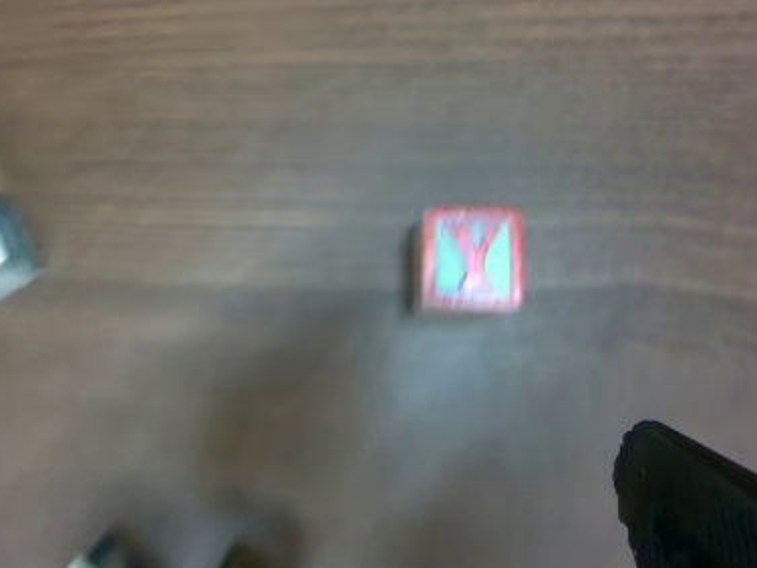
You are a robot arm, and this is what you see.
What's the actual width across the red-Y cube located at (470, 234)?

Width-wise, the red-Y cube located at (470, 234) comes in at 31 millimetres.

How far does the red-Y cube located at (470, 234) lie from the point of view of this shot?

The z-distance from the camera to the red-Y cube located at (470, 234) is 198 millimetres.

